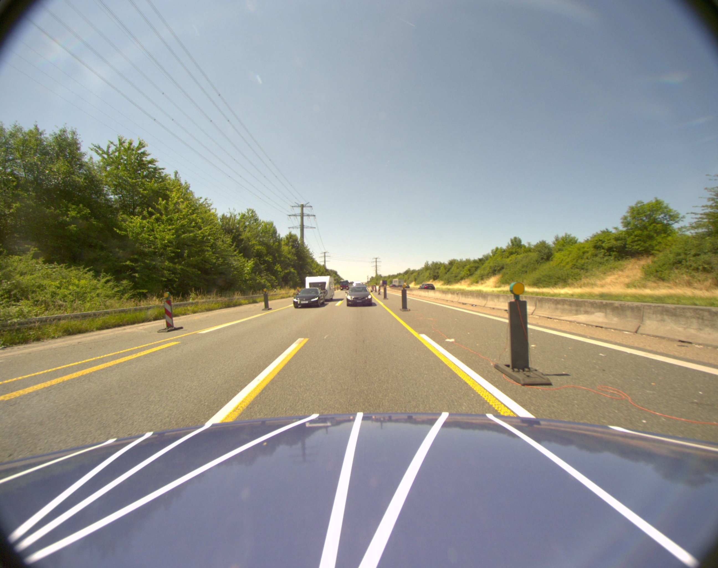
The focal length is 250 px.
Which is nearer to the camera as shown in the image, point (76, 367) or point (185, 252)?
point (76, 367)

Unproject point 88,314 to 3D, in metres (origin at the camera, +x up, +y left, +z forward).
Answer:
(-1.23, 11.95, 11.08)

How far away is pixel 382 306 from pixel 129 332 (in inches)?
533

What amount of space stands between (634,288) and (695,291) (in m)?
4.68

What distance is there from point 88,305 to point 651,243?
48713mm

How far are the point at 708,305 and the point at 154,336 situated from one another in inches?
1283

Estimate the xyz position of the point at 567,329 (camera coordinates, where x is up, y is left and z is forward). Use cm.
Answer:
(-139, -672, 819)

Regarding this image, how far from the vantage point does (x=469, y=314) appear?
489 inches

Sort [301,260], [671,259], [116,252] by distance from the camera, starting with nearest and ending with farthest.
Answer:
[116,252] → [671,259] → [301,260]

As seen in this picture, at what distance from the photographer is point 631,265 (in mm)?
29809

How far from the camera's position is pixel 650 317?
6497mm

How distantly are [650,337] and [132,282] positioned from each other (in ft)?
84.0

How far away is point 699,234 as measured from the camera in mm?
24237

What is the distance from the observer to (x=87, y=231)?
16.6m

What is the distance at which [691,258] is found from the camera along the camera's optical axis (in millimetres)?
23256

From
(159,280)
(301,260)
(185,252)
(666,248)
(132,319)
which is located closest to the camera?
(132,319)

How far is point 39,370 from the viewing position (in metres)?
5.65

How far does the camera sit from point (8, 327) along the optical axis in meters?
8.06

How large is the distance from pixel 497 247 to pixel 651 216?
154 feet

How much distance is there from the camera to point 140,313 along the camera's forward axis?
503 inches

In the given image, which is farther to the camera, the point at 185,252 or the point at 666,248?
the point at 666,248

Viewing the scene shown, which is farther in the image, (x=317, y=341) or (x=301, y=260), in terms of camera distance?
(x=301, y=260)

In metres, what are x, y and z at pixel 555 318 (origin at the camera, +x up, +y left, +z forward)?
(-1.21, -7.37, 9.52)
